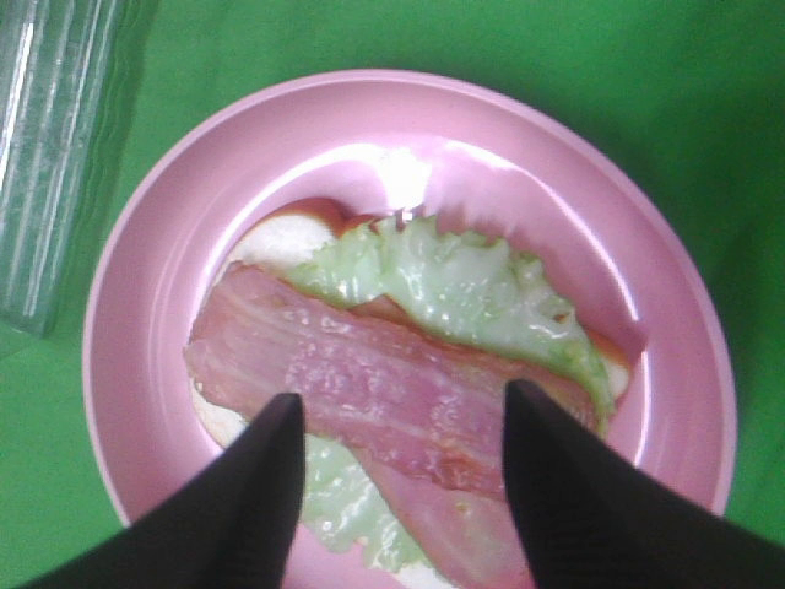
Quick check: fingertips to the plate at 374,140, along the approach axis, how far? Roughly 10.4 cm
